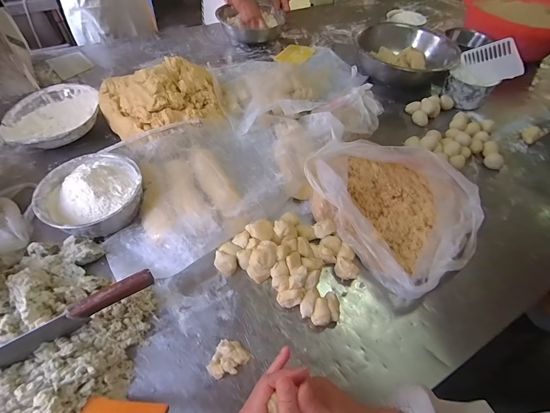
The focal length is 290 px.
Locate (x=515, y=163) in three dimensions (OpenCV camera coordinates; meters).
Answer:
(0.639, -0.114, 0.767)

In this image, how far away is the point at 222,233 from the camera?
0.562 m

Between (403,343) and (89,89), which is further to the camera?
(89,89)

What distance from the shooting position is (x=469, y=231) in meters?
0.571

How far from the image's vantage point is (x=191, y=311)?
0.514 meters

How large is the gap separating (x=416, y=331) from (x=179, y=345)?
1.359ft

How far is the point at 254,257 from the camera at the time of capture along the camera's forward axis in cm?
53.7

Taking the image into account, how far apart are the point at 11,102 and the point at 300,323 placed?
90.3cm

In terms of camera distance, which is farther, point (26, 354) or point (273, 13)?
point (273, 13)

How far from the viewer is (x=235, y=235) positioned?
580mm

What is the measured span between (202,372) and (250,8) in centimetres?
121.5

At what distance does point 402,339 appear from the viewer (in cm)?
51.0

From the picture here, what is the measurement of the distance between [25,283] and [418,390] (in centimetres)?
59.0

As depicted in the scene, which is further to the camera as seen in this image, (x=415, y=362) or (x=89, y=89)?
(x=89, y=89)

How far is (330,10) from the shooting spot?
54.71 inches

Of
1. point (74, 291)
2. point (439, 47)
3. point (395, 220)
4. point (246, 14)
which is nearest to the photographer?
point (74, 291)

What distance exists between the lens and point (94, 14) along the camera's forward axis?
1.236 meters

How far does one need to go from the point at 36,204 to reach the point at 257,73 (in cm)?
69.4

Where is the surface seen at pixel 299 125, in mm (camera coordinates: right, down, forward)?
(66, -216, 772)

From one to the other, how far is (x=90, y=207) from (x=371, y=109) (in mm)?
675

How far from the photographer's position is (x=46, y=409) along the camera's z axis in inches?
14.64

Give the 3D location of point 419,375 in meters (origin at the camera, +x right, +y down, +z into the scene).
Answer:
(0.236, 0.276, 0.472)

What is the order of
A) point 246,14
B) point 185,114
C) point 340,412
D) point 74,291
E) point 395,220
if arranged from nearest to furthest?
point 340,412 → point 74,291 → point 395,220 → point 185,114 → point 246,14
